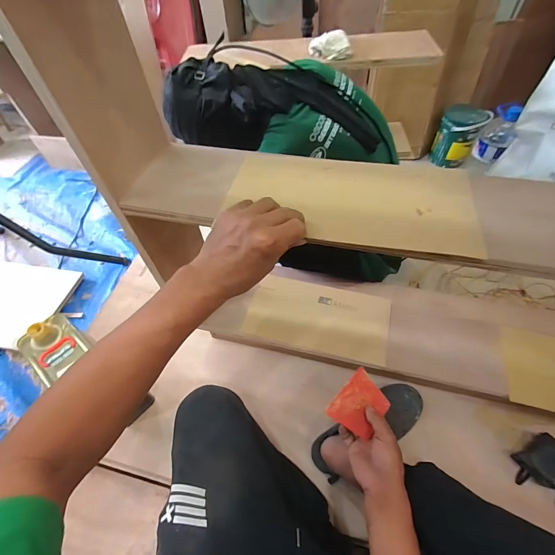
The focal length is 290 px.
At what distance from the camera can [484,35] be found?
1.333 metres

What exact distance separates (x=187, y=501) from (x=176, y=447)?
0.292ft

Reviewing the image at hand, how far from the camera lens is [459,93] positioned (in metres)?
1.442

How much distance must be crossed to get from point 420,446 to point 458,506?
17.2cm

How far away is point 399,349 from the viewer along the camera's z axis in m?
0.612

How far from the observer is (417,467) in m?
0.481

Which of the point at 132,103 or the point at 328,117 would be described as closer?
the point at 132,103

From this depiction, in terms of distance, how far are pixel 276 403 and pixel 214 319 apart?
243 millimetres

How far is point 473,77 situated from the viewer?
139.8 centimetres

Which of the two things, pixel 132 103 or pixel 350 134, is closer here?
pixel 132 103

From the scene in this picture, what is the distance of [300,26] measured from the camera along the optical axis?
1.167 metres

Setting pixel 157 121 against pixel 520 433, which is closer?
pixel 157 121

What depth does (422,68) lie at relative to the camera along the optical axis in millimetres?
1254

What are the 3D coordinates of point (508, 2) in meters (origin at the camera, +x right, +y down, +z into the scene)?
(1.037, -1.226, 1.415)

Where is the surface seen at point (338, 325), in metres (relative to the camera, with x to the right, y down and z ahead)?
(0.136, 0.111, 0.655)

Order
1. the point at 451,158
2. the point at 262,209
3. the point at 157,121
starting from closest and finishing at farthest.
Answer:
the point at 262,209, the point at 157,121, the point at 451,158

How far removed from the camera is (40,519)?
190 millimetres

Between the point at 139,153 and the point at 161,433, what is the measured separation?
0.615 meters

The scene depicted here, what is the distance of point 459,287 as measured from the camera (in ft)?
3.416

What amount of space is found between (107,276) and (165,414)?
738mm

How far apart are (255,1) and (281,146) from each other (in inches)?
34.35

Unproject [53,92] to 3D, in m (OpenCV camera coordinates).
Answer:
(-0.230, -0.187, 0.315)

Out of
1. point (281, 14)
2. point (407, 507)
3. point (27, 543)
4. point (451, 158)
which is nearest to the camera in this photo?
point (27, 543)
